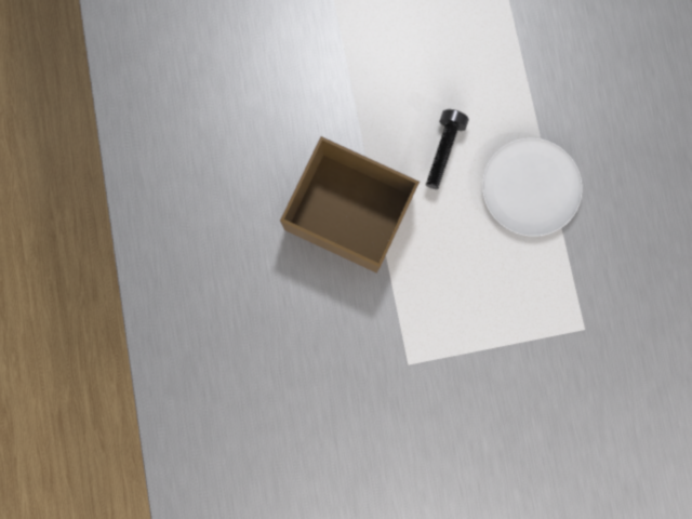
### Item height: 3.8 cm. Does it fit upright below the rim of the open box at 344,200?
yep

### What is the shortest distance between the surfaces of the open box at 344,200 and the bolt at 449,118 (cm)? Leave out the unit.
1.6

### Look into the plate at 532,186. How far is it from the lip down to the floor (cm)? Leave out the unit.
1.0

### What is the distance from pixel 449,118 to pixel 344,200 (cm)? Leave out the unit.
17.6

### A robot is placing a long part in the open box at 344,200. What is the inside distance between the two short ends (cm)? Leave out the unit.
12.9

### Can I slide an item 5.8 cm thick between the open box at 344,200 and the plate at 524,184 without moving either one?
yep

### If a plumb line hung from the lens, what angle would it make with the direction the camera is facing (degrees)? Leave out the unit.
6

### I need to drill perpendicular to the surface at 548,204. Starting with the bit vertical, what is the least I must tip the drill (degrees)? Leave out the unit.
0

